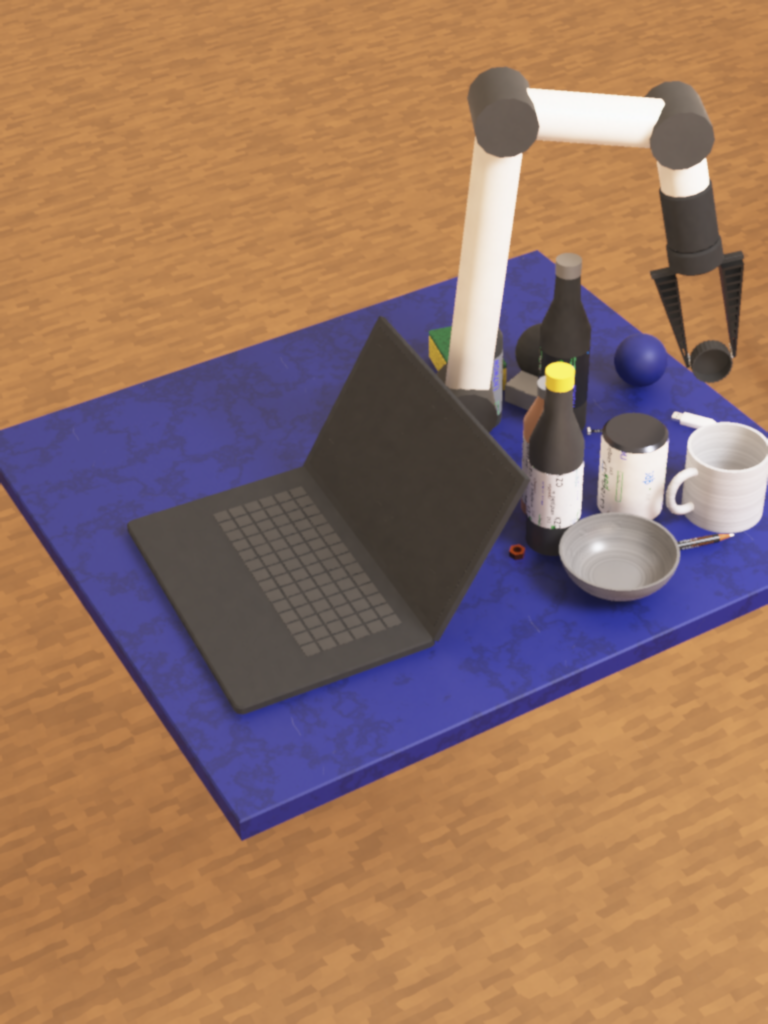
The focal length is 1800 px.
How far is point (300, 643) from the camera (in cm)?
189.3
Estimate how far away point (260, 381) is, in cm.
228.5
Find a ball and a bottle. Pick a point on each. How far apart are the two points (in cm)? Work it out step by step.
Ball: pixel (640, 360), depth: about 221.1 cm
Bottle: pixel (568, 331), depth: about 208.8 cm
Gap across the image: about 10.4 cm
Depth gap = 221.1 - 208.8 = 12.3 cm
Distance = sqrt(gap across the image^2 + depth gap^2) = sqrt(10.4^2 + 12.3^2) = 16.1 cm
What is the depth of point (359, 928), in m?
2.73
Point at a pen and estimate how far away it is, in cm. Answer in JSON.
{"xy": [702, 541], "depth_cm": 201.1}
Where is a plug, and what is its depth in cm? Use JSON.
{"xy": [691, 420], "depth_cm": 218.5}
